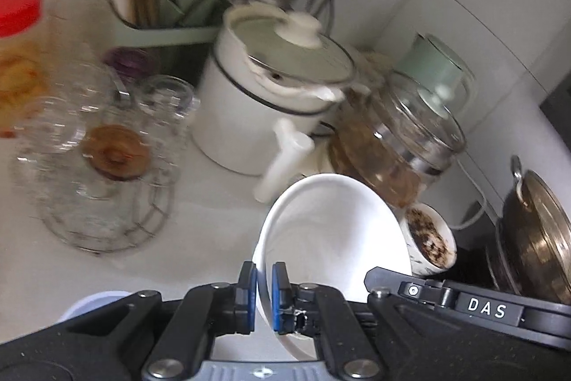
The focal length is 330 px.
[request] Is the pixel column number of the red-lidded jar higher than that of the image's centre column?
[reply] No
[request] After spinning the image half a turn, is the red-lidded jar on the left-hand side?
[reply] No
